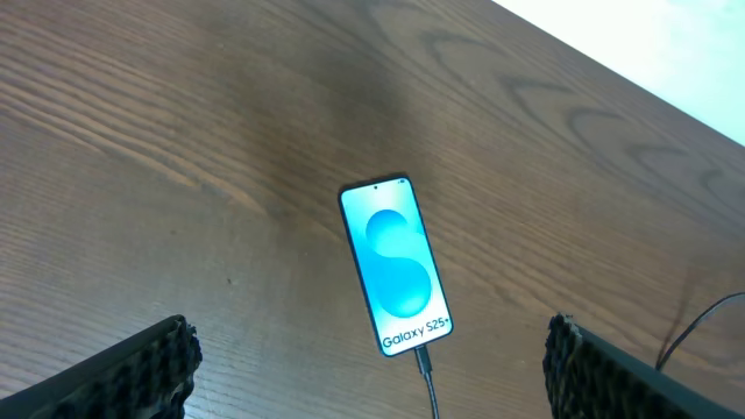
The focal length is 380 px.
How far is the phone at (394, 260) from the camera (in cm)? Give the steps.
Physical size ≈ 16.0 cm
Edges: (372, 179), (418, 344)
Size in pixels = √((418 − 372)² + (344 − 179)²) = 171 px
Depth = focal length × physical size / size in pixels = 380 × 16.0 / 171 = 35.6 cm
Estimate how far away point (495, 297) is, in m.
0.388
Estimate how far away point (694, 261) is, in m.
0.490
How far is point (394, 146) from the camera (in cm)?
38.6
